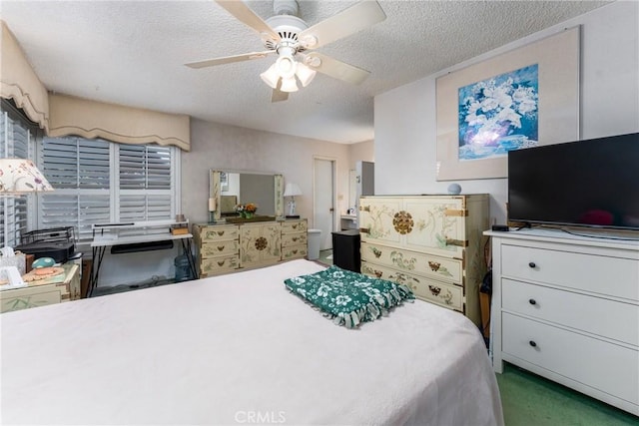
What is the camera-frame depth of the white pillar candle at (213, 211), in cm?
418.9
